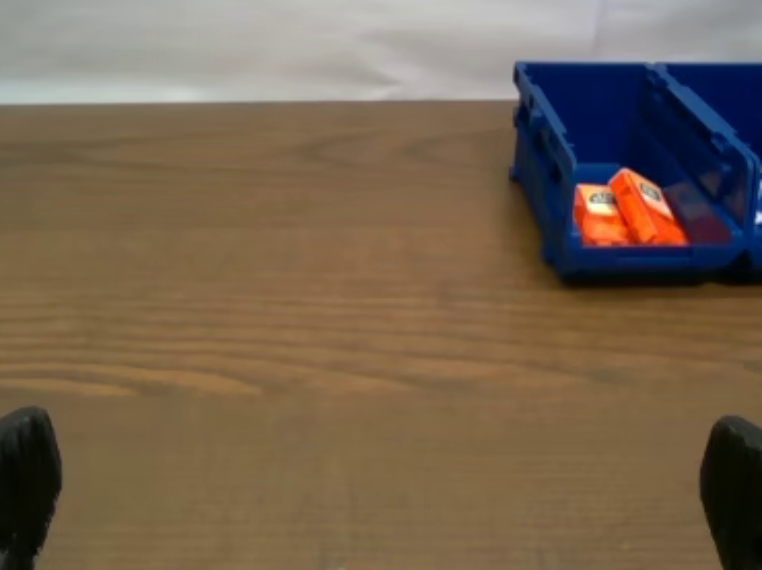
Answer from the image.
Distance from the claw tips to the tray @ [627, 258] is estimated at 30.2 centimetres.
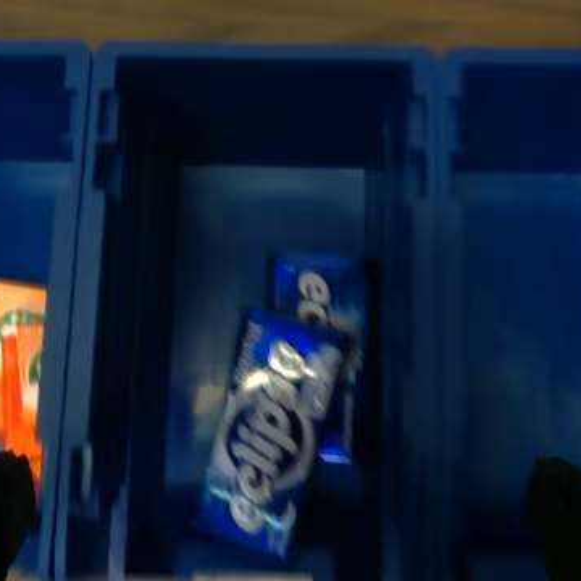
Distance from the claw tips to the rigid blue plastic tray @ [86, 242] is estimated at 8.4 centimetres.
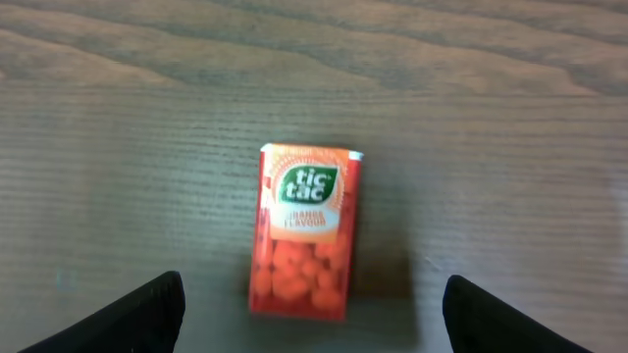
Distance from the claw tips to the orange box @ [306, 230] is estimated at 2.2 centimetres.
